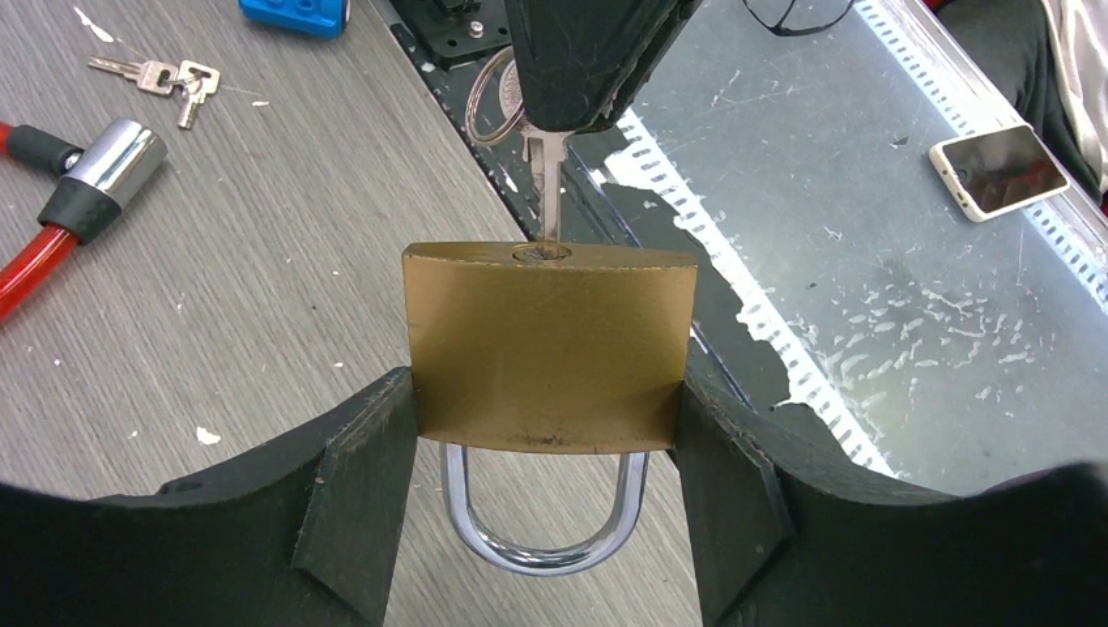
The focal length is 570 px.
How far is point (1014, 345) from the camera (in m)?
0.45
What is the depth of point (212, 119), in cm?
30.0
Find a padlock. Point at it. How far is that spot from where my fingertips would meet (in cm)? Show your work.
Where the fingertips would meet: at (541, 384), depth ~ 14.9 cm
Padlock: at (548, 338), depth ~ 12.7 cm
Ahead = object depth - fingertip depth = 12.7 - 14.9 = -2.2 cm
Right of the fingertips ~ 0.2 cm
Down from the fingertips ~ -1.3 cm
Straight-line distance = sqrt(ahead**2 + right**2 + down**2) = sqrt((-2.2)**2 + 0.2**2 + (-1.3)**2) = 2.6 cm
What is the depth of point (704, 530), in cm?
11.4
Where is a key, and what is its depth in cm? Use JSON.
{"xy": [152, 75], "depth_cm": 29.5}
